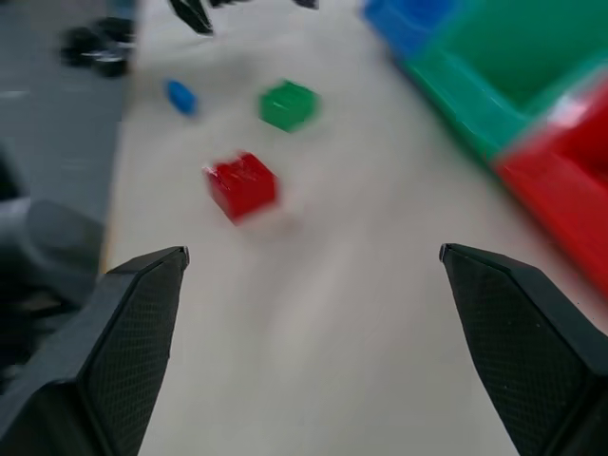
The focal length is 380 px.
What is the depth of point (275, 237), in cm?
20.6
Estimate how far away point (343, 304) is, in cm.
17.6
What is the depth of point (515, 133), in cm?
20.1
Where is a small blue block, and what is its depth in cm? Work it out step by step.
Position in the image: (182, 99)
Edges: (166, 82), (196, 112)
Apparent size = sqrt((196 - 166)^2 + (112 - 82)^2) = 42 px
True size: about 3.3 cm
Depth = focal length * true size / apparent size = 380 * 3.3 / 42 = 29.9 cm
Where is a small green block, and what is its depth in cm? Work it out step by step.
Position in the image: (288, 104)
Edges: (263, 93), (311, 117)
Apparent size = sqrt((311 - 263)^2 + (117 - 93)^2) = 54 px
True size: about 3.8 cm
Depth = focal length * true size / apparent size = 380 * 3.8 / 54 = 26.7 cm
